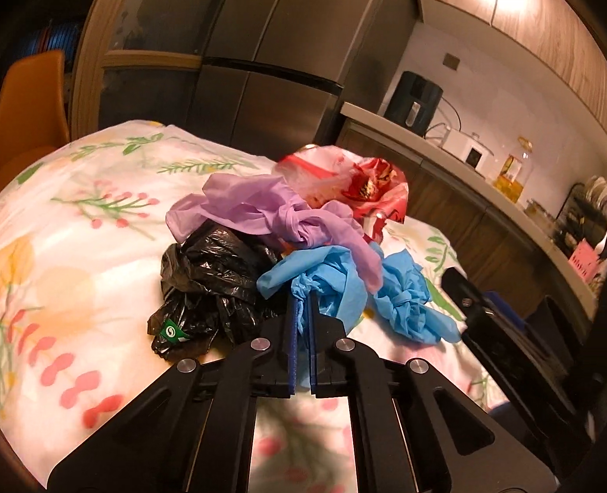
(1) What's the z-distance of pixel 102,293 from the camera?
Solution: 0.110 metres
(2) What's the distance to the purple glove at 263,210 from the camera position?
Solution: 0.133 metres
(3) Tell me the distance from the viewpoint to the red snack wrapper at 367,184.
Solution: 0.206 metres
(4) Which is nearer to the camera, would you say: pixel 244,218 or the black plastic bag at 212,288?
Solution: the black plastic bag at 212,288
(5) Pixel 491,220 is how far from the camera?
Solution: 0.654 metres
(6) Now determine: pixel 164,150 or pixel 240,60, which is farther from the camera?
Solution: pixel 240,60
